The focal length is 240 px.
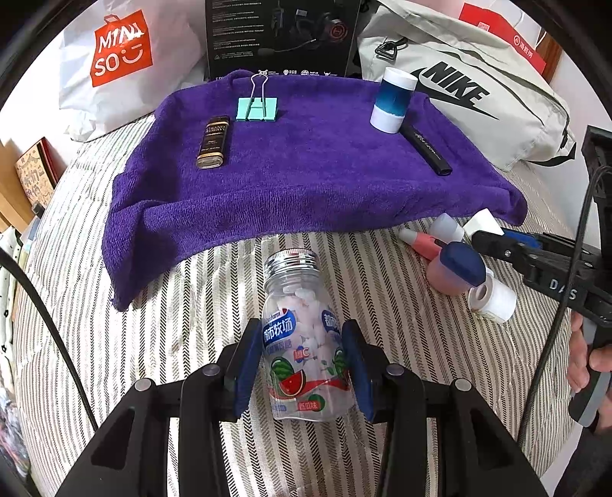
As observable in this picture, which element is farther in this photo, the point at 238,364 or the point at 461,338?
the point at 461,338

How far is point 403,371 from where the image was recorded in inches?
2.84

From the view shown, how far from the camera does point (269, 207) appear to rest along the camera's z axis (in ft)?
0.410

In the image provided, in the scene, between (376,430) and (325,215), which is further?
(325,215)

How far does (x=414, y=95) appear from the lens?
232 mm

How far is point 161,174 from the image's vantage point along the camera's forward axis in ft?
0.479

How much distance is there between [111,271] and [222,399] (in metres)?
0.086

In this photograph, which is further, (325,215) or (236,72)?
(236,72)

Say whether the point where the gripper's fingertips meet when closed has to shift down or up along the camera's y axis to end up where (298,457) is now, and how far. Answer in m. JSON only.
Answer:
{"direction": "down", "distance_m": 0.064}

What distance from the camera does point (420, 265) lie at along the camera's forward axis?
0.490ft

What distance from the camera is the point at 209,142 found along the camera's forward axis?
0.170 m

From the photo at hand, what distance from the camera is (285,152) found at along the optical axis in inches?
7.16

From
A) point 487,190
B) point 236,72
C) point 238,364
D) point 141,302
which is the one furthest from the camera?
point 236,72

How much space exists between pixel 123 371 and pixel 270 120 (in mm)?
247

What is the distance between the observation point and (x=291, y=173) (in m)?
0.170

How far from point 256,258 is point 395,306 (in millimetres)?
90

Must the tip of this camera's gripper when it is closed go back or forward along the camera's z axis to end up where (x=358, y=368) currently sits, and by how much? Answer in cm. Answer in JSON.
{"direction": "back", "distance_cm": 5.0}

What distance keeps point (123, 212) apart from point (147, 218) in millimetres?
17

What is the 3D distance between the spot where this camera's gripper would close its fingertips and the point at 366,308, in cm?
3.9

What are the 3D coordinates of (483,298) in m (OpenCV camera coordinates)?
(0.121, 0.023, 0.121)

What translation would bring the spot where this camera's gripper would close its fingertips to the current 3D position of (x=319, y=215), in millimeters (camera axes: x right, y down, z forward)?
(11, -64, 6)

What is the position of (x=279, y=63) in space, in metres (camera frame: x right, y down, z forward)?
(-0.033, -0.290, 0.244)

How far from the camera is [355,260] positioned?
146mm

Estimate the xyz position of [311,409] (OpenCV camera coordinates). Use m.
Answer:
(0.003, 0.055, 0.077)

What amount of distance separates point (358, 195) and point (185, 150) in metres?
0.161

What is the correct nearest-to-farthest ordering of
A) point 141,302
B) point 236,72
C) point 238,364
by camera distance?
point 238,364 → point 141,302 → point 236,72

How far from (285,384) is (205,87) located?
28.9 cm
